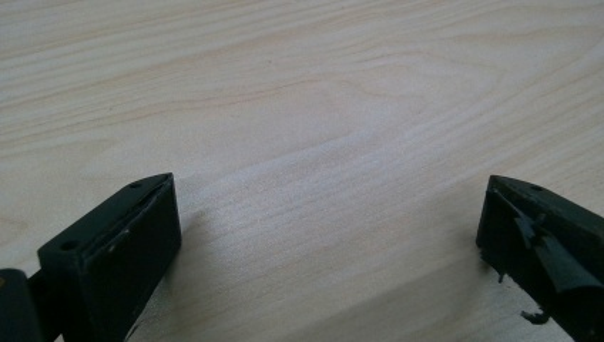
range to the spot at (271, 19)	14.4 centimetres
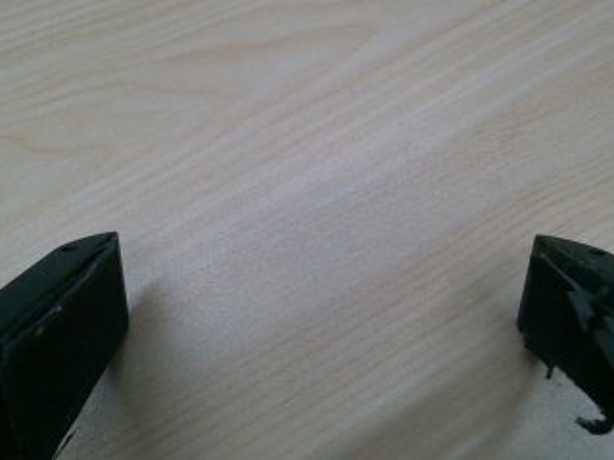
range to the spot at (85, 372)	7.2 centimetres
